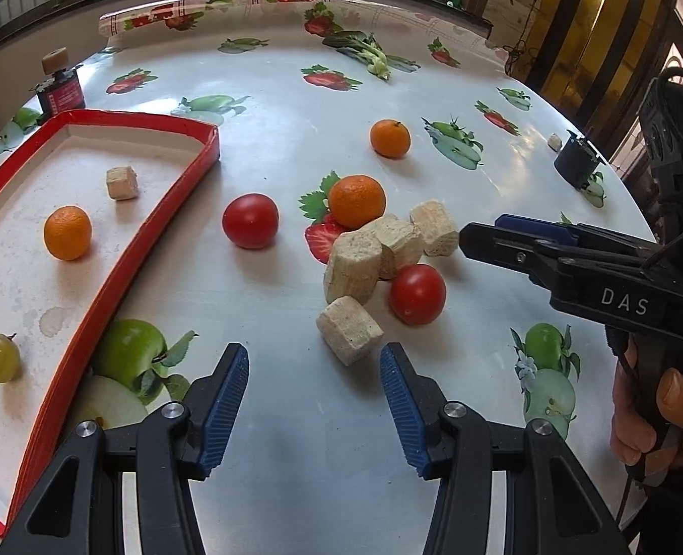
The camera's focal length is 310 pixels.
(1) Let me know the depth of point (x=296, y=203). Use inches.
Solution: 8.1in
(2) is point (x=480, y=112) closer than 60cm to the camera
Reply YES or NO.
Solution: YES
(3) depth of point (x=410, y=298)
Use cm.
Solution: 15.7cm
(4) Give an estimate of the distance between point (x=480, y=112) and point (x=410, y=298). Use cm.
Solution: 39.1cm
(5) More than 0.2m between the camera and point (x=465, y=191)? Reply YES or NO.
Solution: YES
